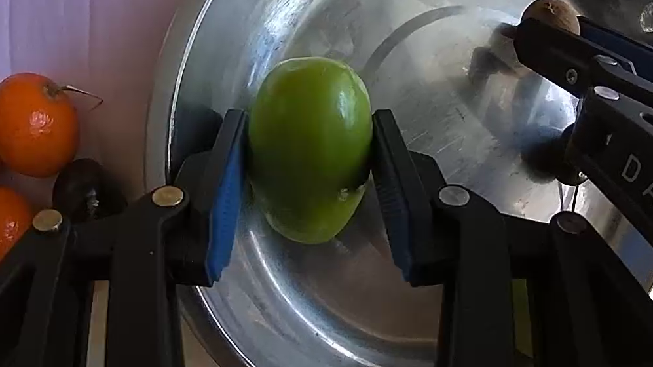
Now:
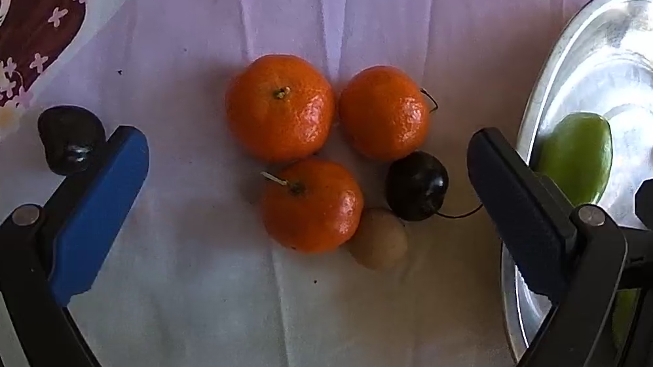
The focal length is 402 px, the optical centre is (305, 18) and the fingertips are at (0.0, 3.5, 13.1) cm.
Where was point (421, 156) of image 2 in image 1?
[80, 163]
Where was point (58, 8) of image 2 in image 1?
out of view
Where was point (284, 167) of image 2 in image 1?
out of view
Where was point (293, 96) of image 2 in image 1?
out of view
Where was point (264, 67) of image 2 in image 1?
out of view
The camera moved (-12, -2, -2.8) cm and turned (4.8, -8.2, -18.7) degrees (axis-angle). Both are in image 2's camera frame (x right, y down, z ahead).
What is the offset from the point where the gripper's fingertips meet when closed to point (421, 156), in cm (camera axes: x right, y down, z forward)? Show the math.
In image 1: (80, 163)
Lens distortion: too large to triangulate
Depth by eye ≈ 14.6 cm
Right of the camera ≈ 4.5 cm
Down from the camera ≈ 5.4 cm
From the fingertips = (right, down, depth) - fingertips = (4.5, 5.4, 14.6) - (0.0, 3.5, 13.1) = (4.5, 1.9, 1.5) cm
Between the fingers? no
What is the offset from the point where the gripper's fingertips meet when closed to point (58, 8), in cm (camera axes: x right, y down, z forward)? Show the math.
In image 1: out of view, so can't triangulate
Depth by eye ≈ 17.0 cm
Right of the camera ≈ -12.1 cm
Down from the camera ≈ -0.5 cm
From the fingertips = (right, down, depth) - fingertips = (-12.1, -0.5, 17.0) - (0.0, 3.5, 13.1) = (-12.1, -4.0, 3.9) cm
Between the fingers? no
